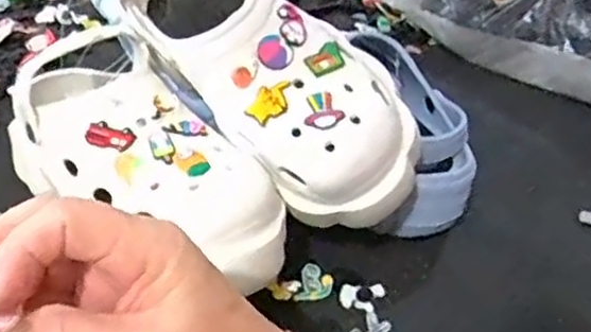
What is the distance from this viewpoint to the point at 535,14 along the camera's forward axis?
80.5cm

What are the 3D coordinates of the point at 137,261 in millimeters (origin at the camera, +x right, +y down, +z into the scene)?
(-58, 35, 251)

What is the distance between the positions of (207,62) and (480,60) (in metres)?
0.46

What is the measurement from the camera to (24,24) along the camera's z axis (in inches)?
30.67

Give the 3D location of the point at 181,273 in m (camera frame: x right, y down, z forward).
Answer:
(-0.042, 0.039, 0.257)

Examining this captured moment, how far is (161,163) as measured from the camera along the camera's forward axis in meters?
0.44

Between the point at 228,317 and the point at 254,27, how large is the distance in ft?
0.82

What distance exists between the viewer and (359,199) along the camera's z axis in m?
0.46

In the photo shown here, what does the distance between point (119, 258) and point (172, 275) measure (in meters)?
0.02

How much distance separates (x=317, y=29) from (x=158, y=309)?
29.1 centimetres

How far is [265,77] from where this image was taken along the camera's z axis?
0.46 meters

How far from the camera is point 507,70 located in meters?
0.82

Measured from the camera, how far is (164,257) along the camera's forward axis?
0.838 feet

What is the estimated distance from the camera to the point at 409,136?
474 mm

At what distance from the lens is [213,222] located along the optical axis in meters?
0.42

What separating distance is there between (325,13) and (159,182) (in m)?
0.58

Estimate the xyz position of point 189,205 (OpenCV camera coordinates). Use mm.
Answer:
(-64, 23, 416)

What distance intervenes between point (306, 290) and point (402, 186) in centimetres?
10.0
